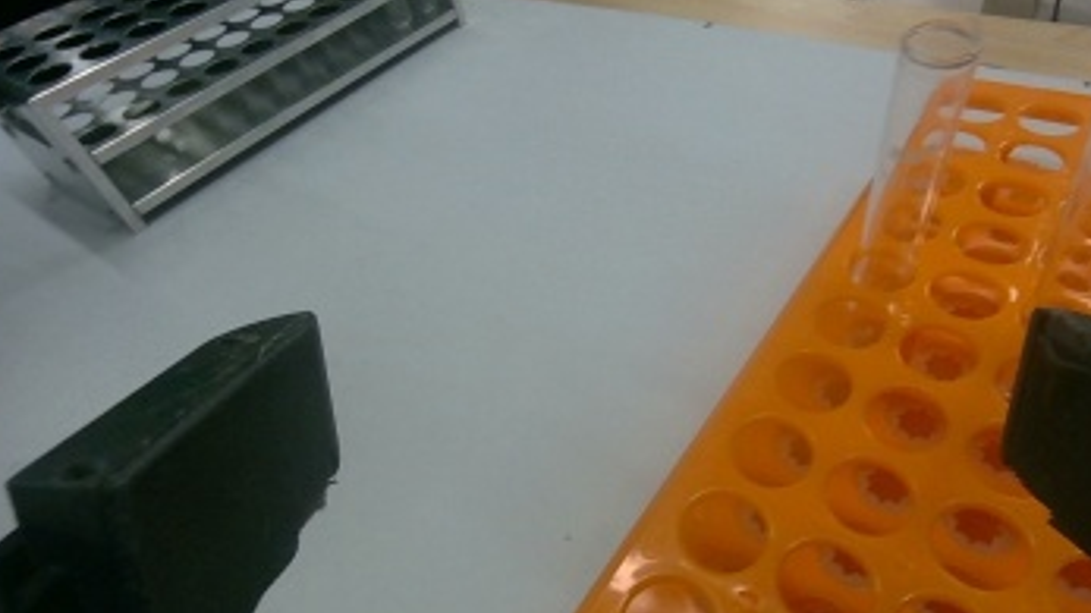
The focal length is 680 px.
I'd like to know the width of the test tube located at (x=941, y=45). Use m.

Just about 0.014 m.

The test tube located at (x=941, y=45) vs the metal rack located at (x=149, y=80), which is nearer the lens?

The test tube, by the look of it.

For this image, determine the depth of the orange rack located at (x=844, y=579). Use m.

The orange rack located at (x=844, y=579) sits about 0.137 m away.

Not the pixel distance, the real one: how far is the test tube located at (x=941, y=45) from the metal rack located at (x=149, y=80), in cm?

It's about 35.9 cm.

